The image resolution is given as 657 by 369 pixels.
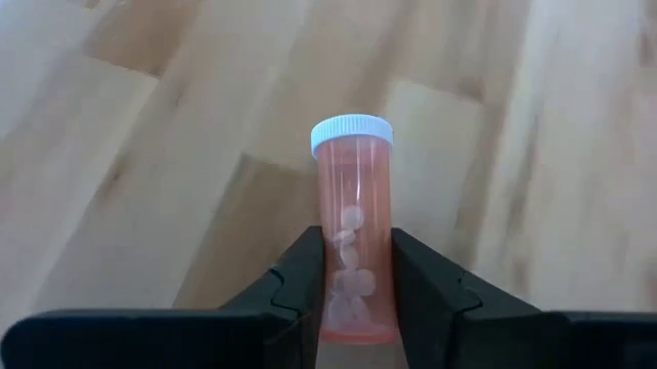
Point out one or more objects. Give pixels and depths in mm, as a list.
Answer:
- pink-red bottle (352,241): 95 mm

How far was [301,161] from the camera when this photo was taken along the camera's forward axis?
0.116 metres

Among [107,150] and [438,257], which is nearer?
[438,257]

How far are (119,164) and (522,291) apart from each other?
0.461ft

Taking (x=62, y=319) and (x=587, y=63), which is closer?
(x=62, y=319)

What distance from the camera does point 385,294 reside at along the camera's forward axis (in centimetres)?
9.3

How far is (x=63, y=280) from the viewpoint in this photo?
0.105m

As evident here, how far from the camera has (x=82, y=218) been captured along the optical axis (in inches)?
4.37

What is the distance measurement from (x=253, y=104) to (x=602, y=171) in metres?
0.125

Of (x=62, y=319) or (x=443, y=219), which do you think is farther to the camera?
(x=443, y=219)

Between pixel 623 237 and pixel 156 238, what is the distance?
0.153m

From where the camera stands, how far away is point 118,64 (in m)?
0.128

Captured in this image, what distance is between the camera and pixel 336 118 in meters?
0.100

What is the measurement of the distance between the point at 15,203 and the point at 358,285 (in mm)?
119

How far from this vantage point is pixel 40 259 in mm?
107

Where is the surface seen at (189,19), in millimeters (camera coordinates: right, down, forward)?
(-57, -68, 134)

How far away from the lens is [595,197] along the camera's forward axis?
0.111m

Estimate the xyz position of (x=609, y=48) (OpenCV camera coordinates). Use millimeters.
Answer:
(108, -54, 128)
